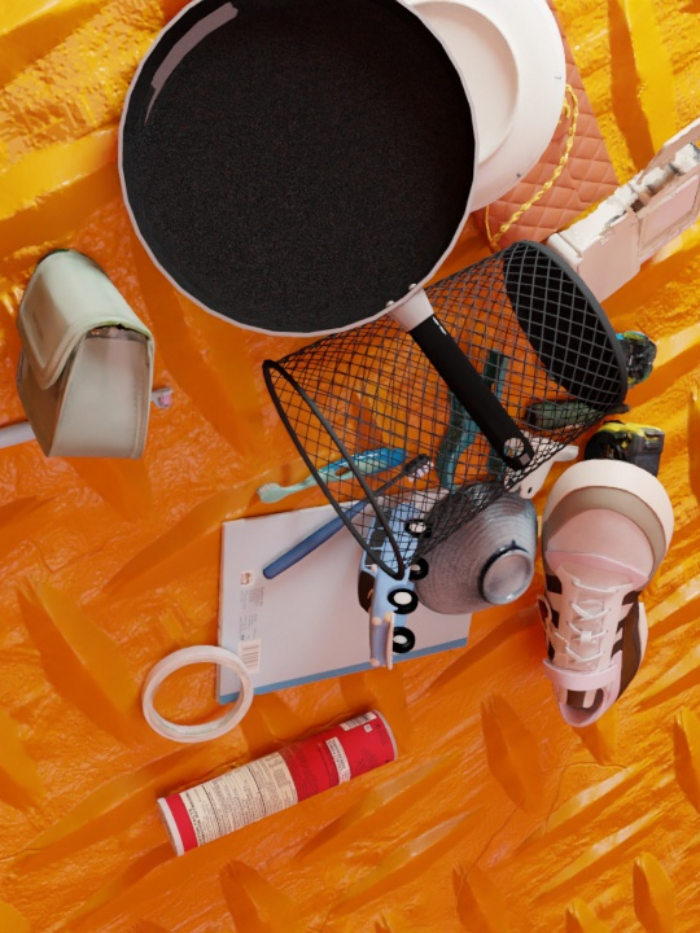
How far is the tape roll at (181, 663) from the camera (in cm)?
99.8
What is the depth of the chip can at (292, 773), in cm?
107.0
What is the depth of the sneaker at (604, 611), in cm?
105.7
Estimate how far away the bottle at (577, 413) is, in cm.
104.1
